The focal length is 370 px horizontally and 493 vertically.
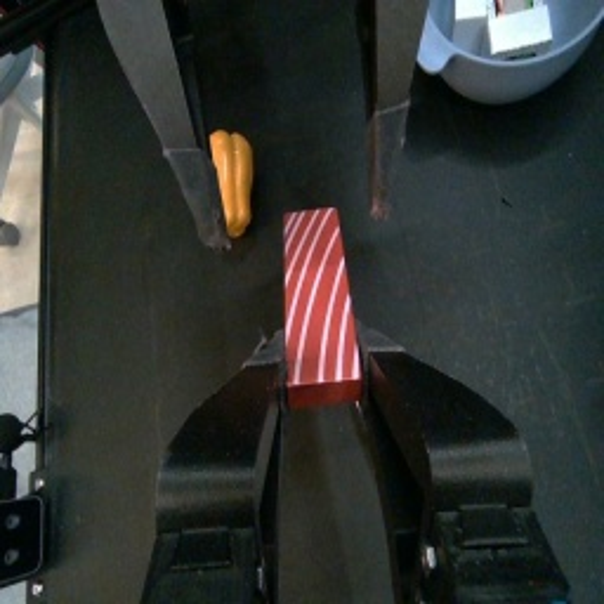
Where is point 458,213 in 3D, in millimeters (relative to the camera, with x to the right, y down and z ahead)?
(110, -46, 261)

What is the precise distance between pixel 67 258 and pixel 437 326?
0.32 m

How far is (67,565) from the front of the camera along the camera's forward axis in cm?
25.8

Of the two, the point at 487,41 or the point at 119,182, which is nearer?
the point at 487,41

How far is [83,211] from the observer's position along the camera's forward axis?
1.127 feet

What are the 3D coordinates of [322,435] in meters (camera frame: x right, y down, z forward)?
(0.012, 0.067, 0.244)

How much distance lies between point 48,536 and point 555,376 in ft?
1.16

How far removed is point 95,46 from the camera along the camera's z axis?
406 mm

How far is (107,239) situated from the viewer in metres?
0.33

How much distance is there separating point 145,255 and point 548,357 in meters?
0.30

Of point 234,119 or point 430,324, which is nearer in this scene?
point 430,324

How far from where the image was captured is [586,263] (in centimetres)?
23.4

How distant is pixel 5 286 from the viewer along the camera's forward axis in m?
0.33

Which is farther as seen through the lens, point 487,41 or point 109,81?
point 109,81

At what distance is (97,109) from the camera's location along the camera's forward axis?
37.6 centimetres

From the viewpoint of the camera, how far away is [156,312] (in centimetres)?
29.6

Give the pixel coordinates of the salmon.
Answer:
(319,289)

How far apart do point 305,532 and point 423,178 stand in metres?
0.20
